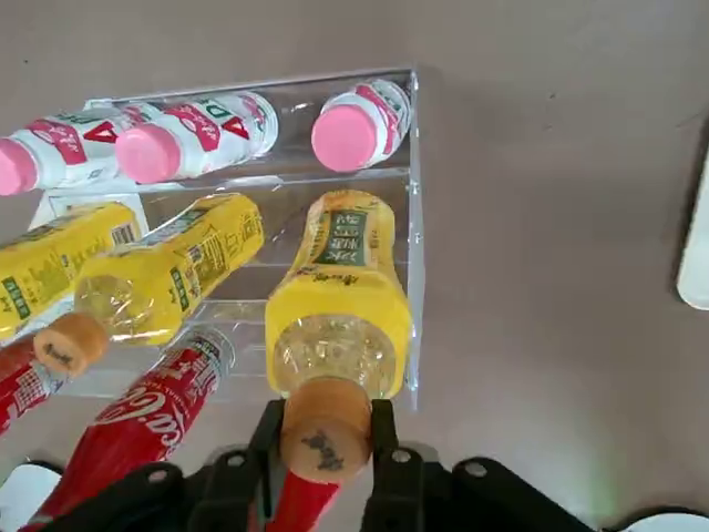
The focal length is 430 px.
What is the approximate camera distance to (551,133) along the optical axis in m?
0.421

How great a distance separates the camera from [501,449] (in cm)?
59.5

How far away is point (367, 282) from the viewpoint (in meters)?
0.181

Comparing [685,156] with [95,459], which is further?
[685,156]

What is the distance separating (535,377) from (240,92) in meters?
0.477

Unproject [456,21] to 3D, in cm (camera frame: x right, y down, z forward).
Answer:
(9.4, -22.9, 39.6)

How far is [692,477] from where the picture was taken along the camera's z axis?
21.95 inches

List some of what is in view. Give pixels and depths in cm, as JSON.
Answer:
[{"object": "yellow Rock Sugar Pear bottle", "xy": [338, 297], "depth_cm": 17.0}]

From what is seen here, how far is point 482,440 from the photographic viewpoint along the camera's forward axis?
1.951 feet

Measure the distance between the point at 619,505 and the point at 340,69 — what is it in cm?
68.2

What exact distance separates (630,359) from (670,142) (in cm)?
25.0

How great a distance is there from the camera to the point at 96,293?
0.247 metres

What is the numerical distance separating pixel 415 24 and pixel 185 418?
391 millimetres

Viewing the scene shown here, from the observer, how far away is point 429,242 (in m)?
0.489

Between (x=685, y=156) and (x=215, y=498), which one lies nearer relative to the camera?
(x=215, y=498)

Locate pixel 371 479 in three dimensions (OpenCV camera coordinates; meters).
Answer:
(0.024, 0.328, 0.662)

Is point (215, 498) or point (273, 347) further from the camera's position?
point (273, 347)

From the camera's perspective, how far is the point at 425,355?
21.78 inches
